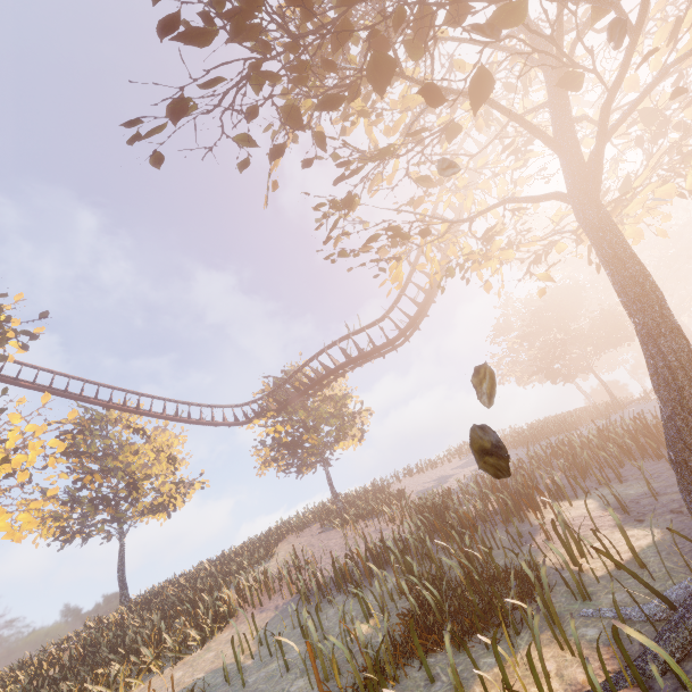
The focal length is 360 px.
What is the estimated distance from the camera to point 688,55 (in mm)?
4772

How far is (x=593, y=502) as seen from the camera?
9593 mm

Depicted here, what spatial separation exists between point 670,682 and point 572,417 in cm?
2818

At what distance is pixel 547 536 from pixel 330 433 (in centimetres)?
1692

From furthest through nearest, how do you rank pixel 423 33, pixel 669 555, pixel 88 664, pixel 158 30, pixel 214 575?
pixel 214 575 → pixel 88 664 → pixel 669 555 → pixel 423 33 → pixel 158 30

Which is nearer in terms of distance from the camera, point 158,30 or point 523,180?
point 158,30

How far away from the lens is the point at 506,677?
160 inches

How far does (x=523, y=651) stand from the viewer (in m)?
5.00

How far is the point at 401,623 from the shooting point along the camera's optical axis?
7.13 m

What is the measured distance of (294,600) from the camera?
12.5 m

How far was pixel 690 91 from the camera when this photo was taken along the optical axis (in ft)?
25.0

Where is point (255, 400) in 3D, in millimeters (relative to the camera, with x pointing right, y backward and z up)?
(-6727, -27021, -4087)

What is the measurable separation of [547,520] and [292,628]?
25.0ft

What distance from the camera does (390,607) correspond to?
857 cm

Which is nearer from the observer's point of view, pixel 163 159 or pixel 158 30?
pixel 158 30

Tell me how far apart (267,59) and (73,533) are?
31.1m

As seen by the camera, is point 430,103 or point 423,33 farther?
point 423,33

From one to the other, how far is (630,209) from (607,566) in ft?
21.8

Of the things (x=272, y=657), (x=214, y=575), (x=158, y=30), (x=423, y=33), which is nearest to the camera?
(x=158, y=30)

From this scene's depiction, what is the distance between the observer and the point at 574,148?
211 inches

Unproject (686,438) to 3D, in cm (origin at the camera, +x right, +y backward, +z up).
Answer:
(390, -409, -106)

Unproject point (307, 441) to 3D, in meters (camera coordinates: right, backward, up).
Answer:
(-2.62, -24.76, -6.55)

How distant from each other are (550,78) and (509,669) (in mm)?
8591
